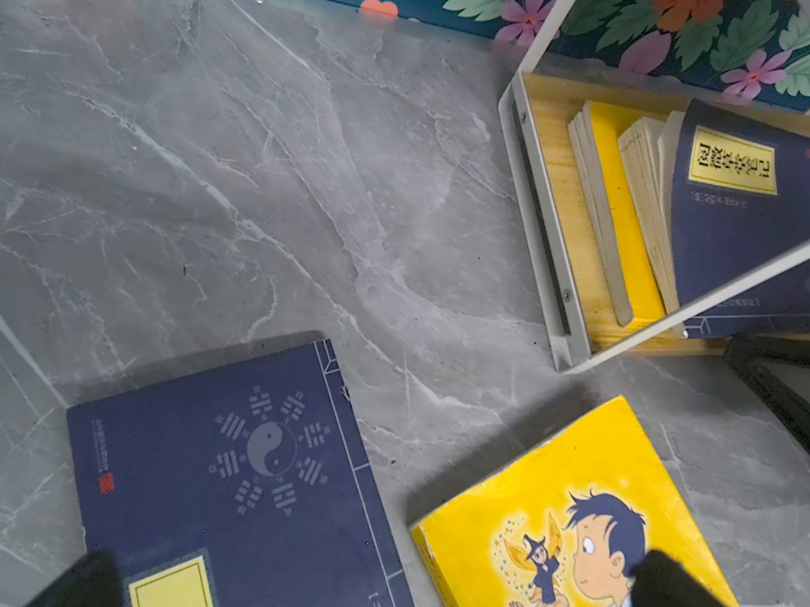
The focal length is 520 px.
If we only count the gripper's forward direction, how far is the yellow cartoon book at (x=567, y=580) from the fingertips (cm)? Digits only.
11.4

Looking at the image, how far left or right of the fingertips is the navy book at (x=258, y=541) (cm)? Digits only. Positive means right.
-5.3

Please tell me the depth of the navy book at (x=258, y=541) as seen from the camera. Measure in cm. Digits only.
24.0

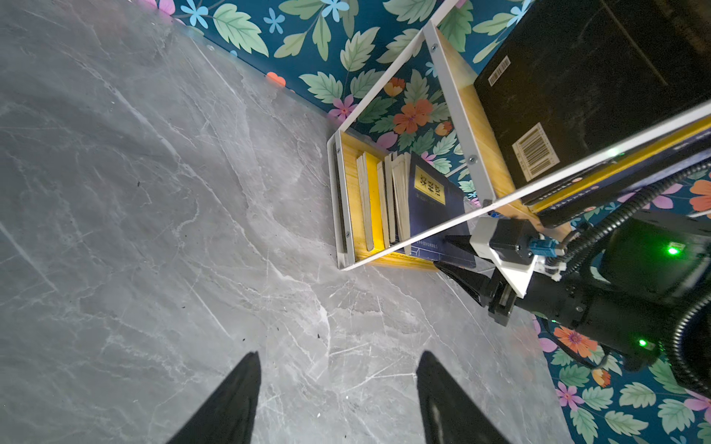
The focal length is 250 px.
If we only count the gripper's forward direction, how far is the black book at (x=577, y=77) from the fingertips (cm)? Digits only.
15.2

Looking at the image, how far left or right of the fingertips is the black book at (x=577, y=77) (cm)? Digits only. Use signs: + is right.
18.3

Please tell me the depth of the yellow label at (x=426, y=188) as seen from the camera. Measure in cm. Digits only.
35.4

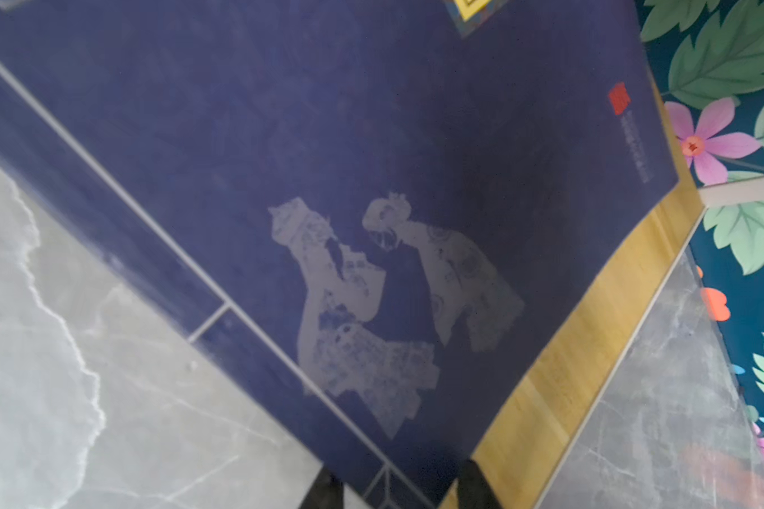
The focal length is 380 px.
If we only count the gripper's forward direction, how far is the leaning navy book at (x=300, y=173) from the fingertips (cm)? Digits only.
1.7

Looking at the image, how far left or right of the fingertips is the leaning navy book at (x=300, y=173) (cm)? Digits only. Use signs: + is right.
-1.9

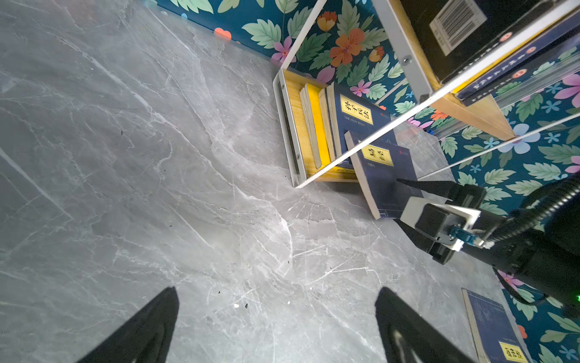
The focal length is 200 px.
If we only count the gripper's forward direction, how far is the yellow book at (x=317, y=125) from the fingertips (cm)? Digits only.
27.3

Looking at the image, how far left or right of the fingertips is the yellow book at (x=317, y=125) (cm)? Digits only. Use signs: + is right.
6.8

